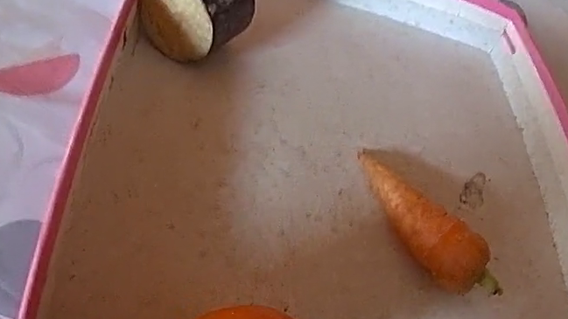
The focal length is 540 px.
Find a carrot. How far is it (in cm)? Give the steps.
Position in the image: (437, 238)
Endpoints: (405, 247), (443, 208)
Apparent size = √((443 − 405)² + (247 − 208)²) = 54 px
Actual size ≈ 1.7 cm
Distance from the camera = focal length × actual size ÷ apparent size = 540 × 1.7 ÷ 54 = 17.0 cm
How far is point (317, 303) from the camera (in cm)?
15.6
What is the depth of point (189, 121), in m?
0.184
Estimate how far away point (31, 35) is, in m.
0.197
